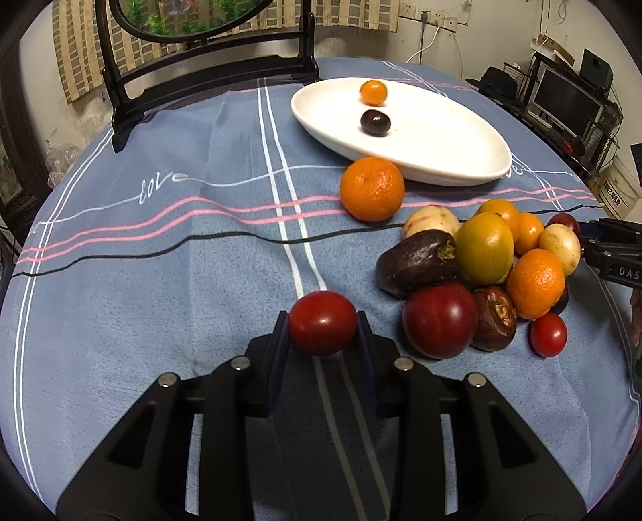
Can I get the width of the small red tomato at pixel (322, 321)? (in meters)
0.03
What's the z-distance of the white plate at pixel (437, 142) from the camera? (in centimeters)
24
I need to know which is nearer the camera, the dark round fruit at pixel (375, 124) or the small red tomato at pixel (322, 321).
small red tomato
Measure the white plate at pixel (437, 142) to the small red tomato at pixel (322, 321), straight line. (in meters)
0.25
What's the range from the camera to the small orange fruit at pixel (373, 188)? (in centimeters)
15
